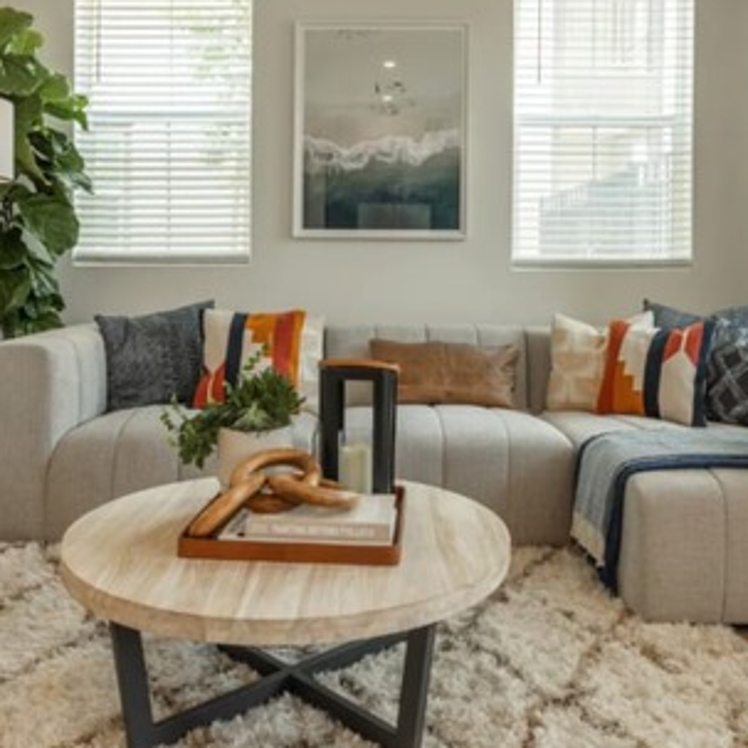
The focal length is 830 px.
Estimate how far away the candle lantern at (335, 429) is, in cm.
185.7
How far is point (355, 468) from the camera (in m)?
1.857
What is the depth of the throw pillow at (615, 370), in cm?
312.5
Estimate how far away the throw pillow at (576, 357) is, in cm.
323.8
